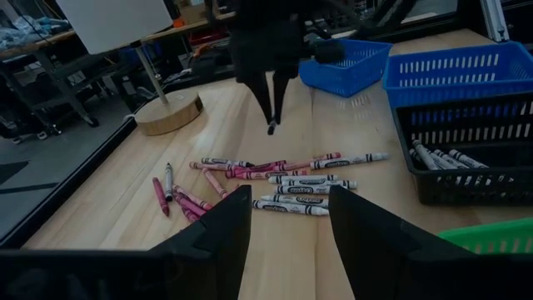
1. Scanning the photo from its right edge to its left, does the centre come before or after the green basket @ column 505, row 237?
after
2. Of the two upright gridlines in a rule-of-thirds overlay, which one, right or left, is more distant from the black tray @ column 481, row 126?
left
